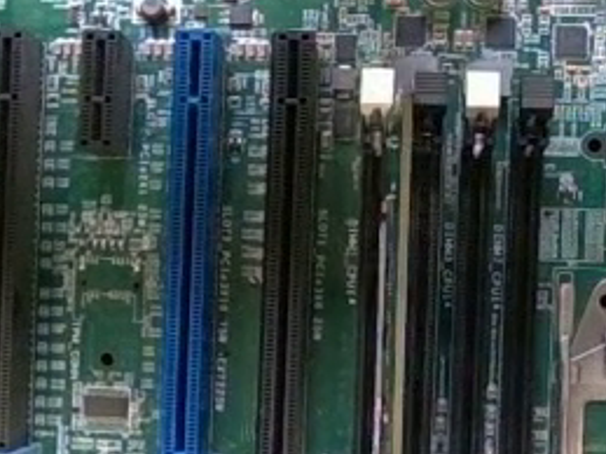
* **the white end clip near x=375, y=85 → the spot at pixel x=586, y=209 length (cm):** 5.2
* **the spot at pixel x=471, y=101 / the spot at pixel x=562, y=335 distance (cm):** 5.2
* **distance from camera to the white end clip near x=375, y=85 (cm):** 18.1
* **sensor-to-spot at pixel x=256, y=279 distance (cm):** 19.9
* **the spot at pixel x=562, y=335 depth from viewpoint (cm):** 18.9
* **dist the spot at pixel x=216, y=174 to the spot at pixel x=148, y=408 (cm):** 5.3
